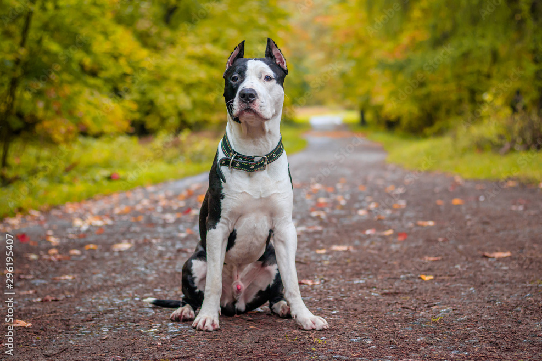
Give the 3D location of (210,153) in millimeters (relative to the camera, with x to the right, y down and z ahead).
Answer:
(-1981, -874, 15574)

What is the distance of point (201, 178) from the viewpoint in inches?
497

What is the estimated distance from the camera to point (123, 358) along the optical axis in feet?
8.95

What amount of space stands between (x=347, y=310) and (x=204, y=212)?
4.33 feet

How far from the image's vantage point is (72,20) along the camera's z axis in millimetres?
9016

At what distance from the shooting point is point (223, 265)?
3377 mm

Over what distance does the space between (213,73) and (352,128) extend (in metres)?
26.0

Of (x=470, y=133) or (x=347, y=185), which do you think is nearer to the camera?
(x=347, y=185)

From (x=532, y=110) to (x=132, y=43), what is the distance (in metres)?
10.7

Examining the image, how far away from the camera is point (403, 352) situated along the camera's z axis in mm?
2719

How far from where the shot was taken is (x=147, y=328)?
3268 millimetres

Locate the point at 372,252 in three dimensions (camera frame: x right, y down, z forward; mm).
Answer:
(1178, 836, 5533)

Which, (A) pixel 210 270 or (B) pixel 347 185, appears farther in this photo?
(B) pixel 347 185

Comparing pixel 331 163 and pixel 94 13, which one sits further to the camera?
pixel 331 163

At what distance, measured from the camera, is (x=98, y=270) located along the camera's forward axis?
508 centimetres

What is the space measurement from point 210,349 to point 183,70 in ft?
45.7

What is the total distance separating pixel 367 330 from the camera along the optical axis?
3119mm

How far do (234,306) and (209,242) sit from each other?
701mm

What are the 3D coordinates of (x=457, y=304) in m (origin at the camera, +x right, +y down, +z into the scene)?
(1.42, 0.94, 3.61)

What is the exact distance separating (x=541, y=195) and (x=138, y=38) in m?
14.2

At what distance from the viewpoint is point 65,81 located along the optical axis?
9.68 meters

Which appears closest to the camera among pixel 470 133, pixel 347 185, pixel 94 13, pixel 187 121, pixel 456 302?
pixel 456 302

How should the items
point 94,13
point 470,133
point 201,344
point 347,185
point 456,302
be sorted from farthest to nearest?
point 470,133 > point 347,185 > point 94,13 > point 456,302 > point 201,344
